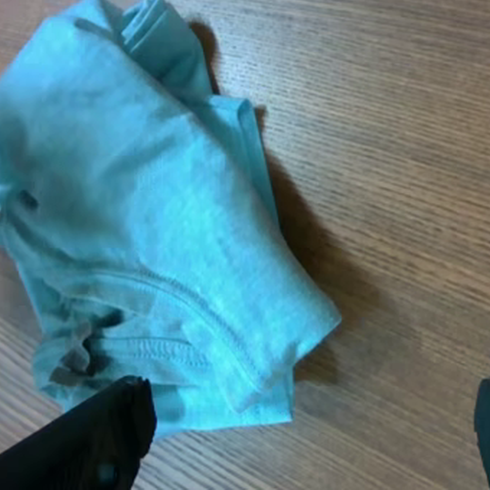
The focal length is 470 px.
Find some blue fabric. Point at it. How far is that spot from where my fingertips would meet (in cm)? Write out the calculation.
Where the fingertips would meet: at (313, 400), depth: about 9.5 cm
Blue fabric: at (114, 166), depth: about 21.9 cm
Ahead = object depth - fingertip depth = 21.9 - 9.5 = 12.4 cm
Right of the fingertips: about -9.3 cm
Down from the fingertips: about -6.4 cm
Straight-line distance = sqrt(ahead^2 + right^2 + down^2) = sqrt(12.4^2 + (-9.3)^2 + (-6.4)^2) = 16.8 cm
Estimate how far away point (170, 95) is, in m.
0.224
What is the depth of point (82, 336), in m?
0.246
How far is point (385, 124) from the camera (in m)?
0.214
